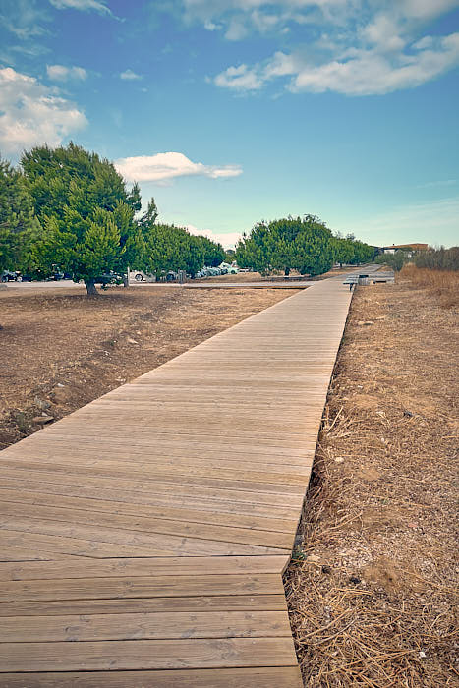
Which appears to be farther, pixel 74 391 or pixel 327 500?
pixel 74 391

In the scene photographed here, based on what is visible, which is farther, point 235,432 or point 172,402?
point 172,402

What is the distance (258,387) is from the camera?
543cm

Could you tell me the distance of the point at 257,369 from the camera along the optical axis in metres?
6.38

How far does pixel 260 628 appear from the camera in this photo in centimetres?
181

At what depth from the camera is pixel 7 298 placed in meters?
19.4

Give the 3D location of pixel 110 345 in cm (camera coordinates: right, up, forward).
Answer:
(-299, -4, 1048)

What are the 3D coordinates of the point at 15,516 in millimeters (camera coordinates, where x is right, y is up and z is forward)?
(-1371, -1104, 2664)

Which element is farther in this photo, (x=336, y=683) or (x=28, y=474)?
(x=28, y=474)

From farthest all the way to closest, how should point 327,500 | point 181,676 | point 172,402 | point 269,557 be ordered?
point 172,402, point 327,500, point 269,557, point 181,676

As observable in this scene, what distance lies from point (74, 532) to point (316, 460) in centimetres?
236

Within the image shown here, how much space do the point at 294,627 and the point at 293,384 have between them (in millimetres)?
3597

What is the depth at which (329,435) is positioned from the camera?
4625mm

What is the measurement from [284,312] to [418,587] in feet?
37.6

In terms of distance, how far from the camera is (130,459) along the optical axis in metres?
3.41

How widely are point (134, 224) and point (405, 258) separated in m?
32.4

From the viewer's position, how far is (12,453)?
3.61 meters

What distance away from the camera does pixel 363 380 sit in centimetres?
680

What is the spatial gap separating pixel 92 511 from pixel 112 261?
628 inches

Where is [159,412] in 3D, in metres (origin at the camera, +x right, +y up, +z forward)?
(-0.76, -0.74, 4.54)

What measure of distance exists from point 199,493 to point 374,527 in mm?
1276

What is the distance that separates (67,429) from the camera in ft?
13.6

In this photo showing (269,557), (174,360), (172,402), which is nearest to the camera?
(269,557)
